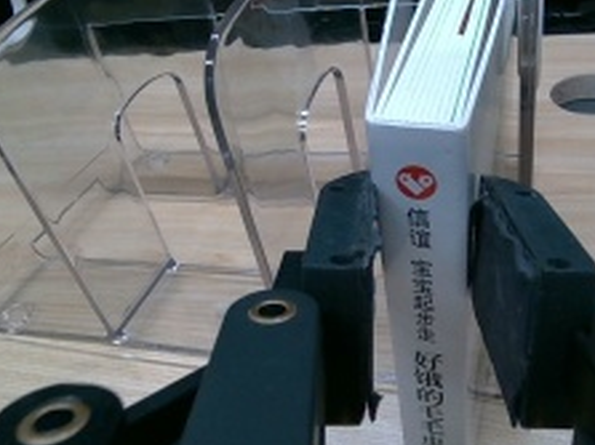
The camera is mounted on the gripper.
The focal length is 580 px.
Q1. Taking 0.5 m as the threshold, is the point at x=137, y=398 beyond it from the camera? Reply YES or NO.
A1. NO

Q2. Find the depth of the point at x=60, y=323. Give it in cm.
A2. 26.9

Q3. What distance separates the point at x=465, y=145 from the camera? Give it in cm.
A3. 8.3

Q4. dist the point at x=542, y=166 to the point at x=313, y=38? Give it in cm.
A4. 13.7

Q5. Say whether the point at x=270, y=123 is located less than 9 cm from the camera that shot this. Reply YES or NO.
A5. NO

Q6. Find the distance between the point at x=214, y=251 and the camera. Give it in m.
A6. 0.285

